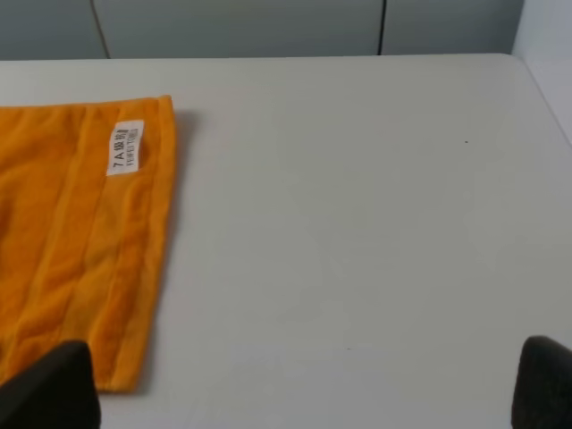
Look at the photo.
1. I'd like to know the distance between the towel located at x=88, y=169 and the label located at x=126, y=136. Report lengths in centimetres. Answer in JSON.
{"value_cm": 5.0}
2. gripper aperture needed for the label? Report lengths in centimetres. Answer in JSON.
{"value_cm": 2.8}
3. From where this photo was taken, how far away is the label? Report lengths in centimetres. Answer in JSON.
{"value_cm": 51.8}
4. What's the camera depth reading for the towel? Report lengths in centimetres. Answer in JSON.
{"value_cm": 49.2}
